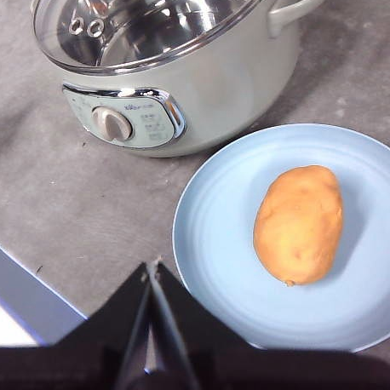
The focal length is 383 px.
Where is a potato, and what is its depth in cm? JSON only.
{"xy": [298, 223], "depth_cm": 26.9}
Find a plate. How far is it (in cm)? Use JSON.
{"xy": [221, 242], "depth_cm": 34.2}
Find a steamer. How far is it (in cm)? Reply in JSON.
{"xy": [213, 90], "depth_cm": 31.7}
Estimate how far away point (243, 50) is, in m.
0.303
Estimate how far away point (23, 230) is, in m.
0.432
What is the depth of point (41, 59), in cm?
58.5
